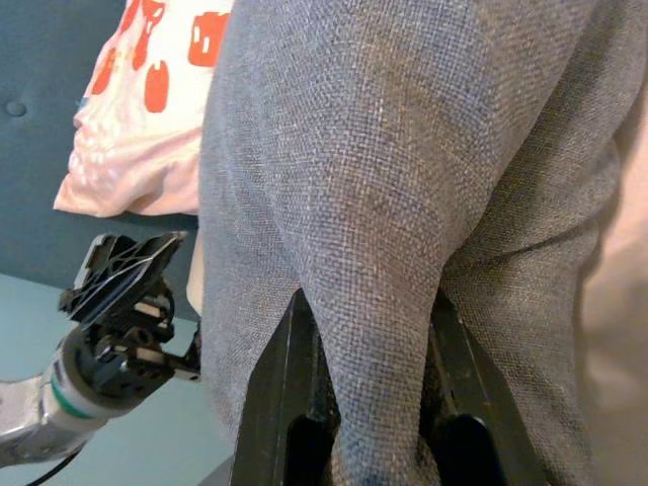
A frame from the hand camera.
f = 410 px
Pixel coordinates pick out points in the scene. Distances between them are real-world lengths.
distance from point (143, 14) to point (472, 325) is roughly 620 mm
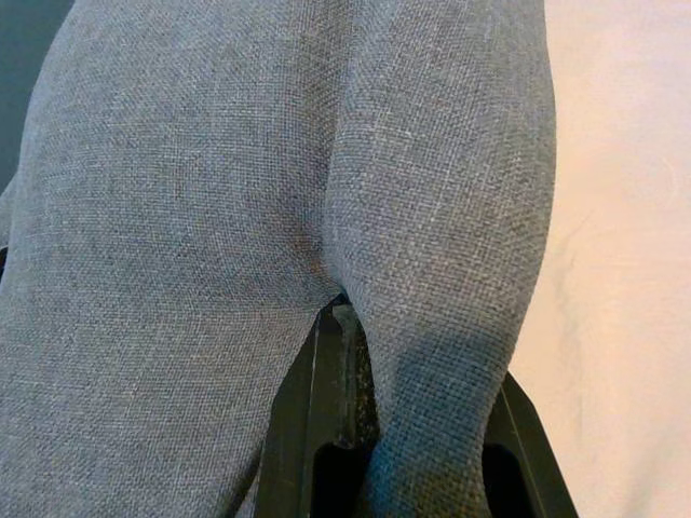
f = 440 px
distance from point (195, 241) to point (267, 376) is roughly 35 mm
